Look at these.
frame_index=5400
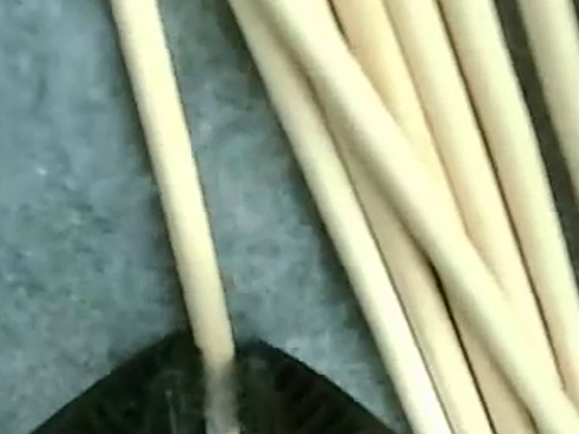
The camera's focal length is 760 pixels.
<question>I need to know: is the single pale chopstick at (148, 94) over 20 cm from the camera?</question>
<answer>Nope.</answer>
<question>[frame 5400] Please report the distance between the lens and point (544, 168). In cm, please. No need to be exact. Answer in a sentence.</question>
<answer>The depth is 10 cm.</answer>
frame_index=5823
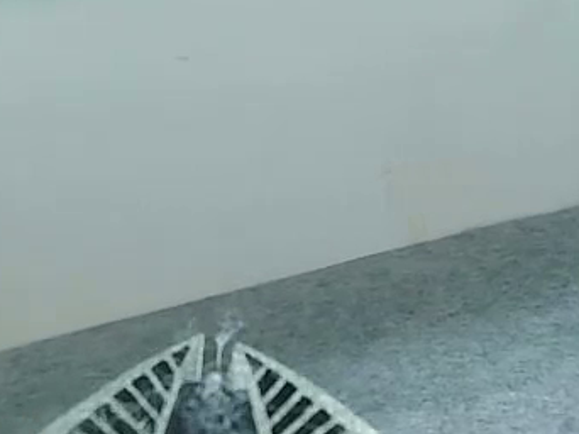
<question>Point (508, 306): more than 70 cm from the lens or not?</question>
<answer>Nope.</answer>
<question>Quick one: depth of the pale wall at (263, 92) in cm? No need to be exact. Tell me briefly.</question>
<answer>About 46 cm.</answer>
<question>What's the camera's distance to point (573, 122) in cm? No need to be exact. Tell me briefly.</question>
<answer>Somewhere near 53 cm.</answer>
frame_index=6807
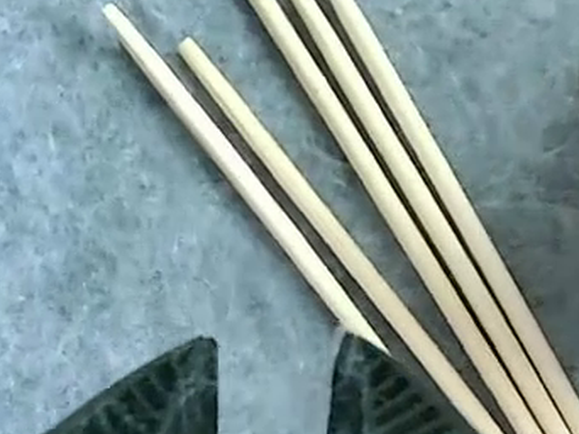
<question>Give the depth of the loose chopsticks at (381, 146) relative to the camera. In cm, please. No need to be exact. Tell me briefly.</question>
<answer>Approximately 19 cm.</answer>
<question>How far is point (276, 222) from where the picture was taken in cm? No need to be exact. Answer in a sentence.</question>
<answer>It's roughly 19 cm from the lens.</answer>
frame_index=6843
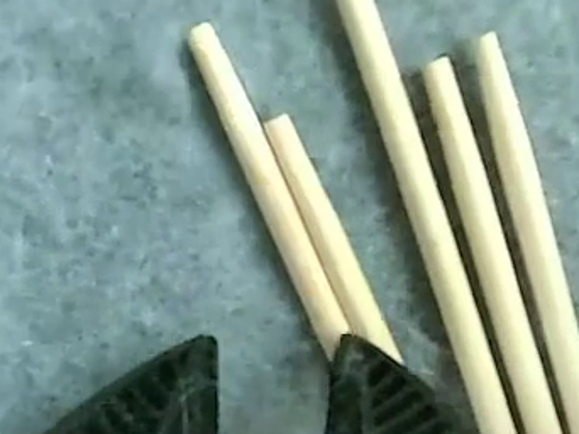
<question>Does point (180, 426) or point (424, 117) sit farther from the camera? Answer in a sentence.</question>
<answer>Point (424, 117) is more distant.</answer>
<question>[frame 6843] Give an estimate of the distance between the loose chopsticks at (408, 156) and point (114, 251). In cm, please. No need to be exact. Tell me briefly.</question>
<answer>About 5 cm apart.</answer>
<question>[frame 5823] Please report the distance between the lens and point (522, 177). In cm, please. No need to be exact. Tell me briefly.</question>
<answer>About 53 cm.</answer>
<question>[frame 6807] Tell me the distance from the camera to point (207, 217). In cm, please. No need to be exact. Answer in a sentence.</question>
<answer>The depth is 19 cm.</answer>
